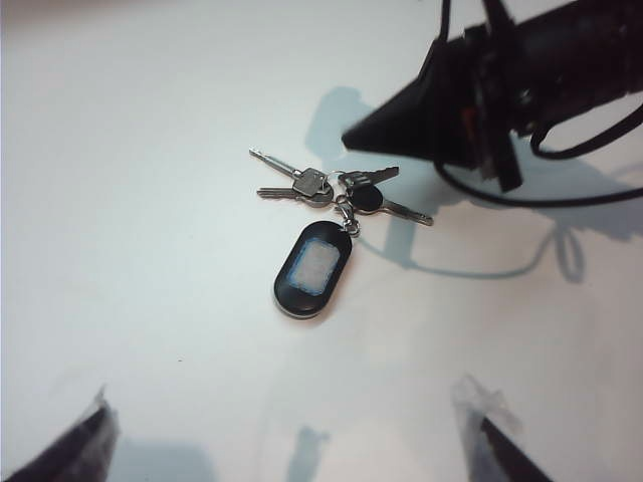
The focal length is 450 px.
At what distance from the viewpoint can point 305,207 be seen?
323mm

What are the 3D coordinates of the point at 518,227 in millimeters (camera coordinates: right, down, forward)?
(140, -11, 340)

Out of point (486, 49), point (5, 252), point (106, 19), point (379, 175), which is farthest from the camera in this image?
point (106, 19)

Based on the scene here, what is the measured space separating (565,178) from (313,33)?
0.253m

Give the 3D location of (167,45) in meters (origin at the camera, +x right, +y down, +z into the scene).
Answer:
(-0.137, -0.165, 0.385)

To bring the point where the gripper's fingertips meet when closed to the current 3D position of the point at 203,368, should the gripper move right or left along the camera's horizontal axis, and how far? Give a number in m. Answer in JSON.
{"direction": "left", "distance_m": 0.062}

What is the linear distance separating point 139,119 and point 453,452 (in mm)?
309

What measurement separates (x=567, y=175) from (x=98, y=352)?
361 millimetres

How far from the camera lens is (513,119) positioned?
226 mm

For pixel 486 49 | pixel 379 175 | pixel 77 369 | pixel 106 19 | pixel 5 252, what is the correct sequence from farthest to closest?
pixel 106 19, pixel 379 175, pixel 5 252, pixel 77 369, pixel 486 49

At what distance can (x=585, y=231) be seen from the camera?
346mm

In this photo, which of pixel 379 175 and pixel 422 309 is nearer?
pixel 422 309

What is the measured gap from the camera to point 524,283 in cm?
31.5

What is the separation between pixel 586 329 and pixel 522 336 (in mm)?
46

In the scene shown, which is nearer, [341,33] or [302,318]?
[302,318]

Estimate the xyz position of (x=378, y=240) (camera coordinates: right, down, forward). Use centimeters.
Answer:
(3.4, -0.1, 31.7)

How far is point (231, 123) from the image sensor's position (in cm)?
35.3

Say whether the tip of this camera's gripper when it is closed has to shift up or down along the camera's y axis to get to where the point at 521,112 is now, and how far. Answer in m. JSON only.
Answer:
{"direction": "up", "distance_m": 0.101}

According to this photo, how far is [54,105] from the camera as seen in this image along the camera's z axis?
33.7 cm

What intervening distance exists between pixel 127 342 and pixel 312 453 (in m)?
0.121

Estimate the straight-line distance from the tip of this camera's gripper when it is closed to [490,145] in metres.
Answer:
0.162

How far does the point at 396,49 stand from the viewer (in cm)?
42.5

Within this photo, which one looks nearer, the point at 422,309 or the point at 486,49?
the point at 486,49

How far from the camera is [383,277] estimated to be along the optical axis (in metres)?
0.303

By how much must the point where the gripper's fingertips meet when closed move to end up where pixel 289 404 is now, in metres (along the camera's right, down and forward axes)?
(-0.013, 0.053, 0.160)

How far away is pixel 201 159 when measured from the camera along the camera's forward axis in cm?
33.1

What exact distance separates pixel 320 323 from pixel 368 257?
0.191 ft
